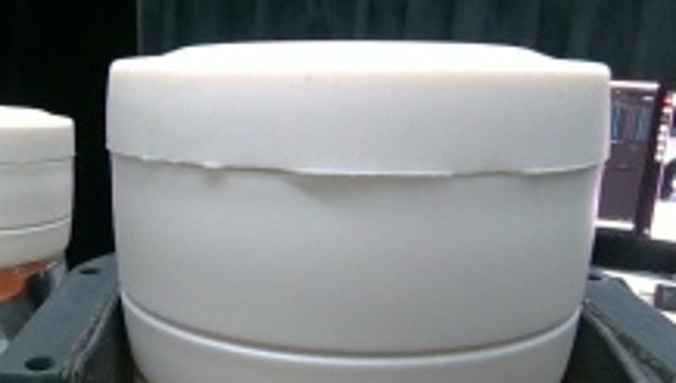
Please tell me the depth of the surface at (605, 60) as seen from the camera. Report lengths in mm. 1741
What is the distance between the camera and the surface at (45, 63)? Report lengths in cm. 133.5
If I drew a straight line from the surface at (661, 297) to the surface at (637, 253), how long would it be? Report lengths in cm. 24.3
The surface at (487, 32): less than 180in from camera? yep
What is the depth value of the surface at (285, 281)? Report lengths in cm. 6.1
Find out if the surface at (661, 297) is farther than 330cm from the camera nope
